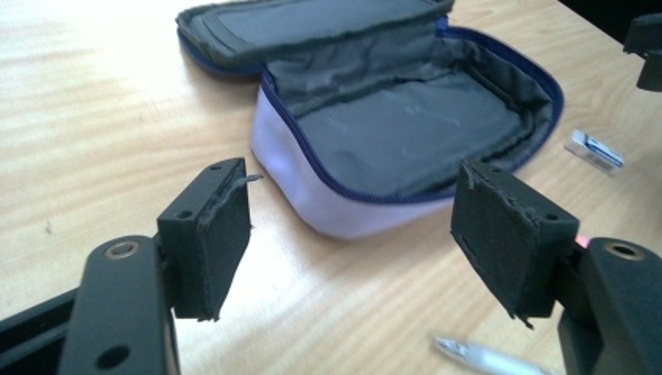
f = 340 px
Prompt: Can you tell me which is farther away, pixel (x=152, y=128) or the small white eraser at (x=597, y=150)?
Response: small white eraser at (x=597, y=150)

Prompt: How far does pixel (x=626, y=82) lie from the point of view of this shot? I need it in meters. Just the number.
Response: 0.383

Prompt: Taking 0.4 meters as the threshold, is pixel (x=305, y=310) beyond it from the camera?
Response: Nope

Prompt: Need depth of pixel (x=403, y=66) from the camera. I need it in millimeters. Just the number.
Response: 280

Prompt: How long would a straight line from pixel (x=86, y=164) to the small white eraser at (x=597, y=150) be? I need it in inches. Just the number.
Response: 14.4

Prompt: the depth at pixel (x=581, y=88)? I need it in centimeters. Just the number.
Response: 35.2

